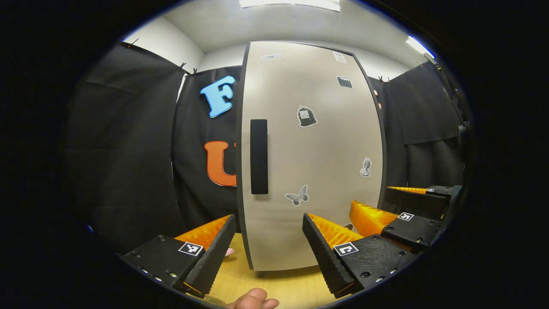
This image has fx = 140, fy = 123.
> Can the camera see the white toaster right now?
no
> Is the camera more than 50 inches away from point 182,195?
no
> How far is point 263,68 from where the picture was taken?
about 10.9 inches
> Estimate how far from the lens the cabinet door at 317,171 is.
about 10.5 inches
